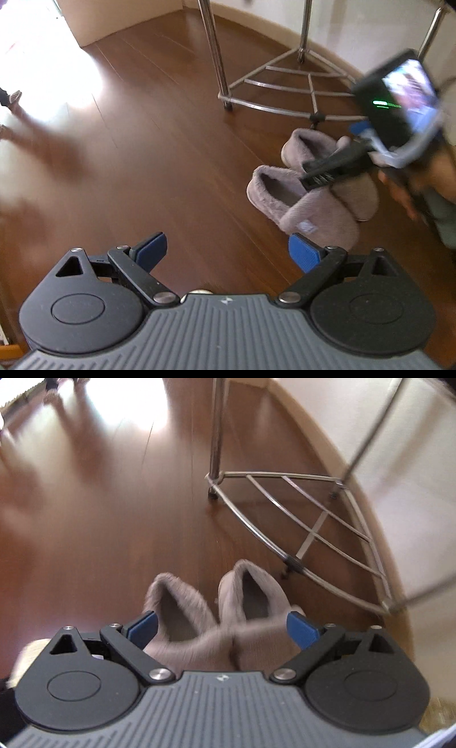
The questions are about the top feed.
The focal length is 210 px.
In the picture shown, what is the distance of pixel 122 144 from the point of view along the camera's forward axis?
62.0 cm

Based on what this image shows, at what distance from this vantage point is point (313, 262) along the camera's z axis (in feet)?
0.336

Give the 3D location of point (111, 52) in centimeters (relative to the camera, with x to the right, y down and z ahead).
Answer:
(-65.2, -73.4, 86.4)

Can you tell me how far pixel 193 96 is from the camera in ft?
2.118

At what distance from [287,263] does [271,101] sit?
0.453 m

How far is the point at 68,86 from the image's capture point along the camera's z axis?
2.741ft

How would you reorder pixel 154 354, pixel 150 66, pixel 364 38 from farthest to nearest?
pixel 150 66, pixel 364 38, pixel 154 354

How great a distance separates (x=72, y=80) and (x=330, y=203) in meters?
1.352

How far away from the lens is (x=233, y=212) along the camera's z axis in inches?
20.02

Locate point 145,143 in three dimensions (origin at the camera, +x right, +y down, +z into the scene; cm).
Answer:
(-25.9, -13.3, 60.8)

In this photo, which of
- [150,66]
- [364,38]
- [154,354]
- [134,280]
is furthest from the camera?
[150,66]

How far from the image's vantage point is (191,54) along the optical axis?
2.406ft

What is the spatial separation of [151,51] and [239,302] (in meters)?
1.047

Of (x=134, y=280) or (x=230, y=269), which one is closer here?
(x=134, y=280)

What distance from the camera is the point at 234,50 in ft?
2.317

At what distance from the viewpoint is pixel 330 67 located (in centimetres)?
56.3

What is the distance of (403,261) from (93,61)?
1.616 meters

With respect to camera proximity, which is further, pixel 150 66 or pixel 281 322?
pixel 150 66

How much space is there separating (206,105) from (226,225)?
1.211ft

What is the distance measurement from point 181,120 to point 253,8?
55.2 centimetres

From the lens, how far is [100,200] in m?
0.564

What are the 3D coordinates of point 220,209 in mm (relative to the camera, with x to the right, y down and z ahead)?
(-24, 54, 514)
